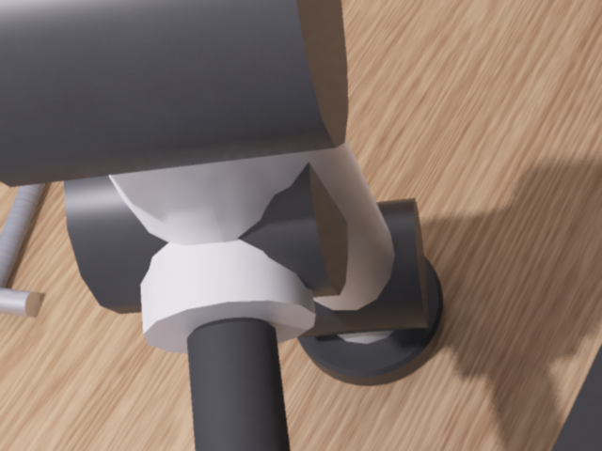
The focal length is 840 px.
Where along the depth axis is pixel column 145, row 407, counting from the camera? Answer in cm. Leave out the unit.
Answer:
80.1
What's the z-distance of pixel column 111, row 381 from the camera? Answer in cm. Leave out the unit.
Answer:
82.2
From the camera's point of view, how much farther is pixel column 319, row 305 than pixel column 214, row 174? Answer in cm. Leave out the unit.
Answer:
34.6
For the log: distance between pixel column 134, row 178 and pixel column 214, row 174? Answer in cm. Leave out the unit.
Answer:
3.2
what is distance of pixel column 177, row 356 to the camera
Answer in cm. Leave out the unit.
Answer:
81.9
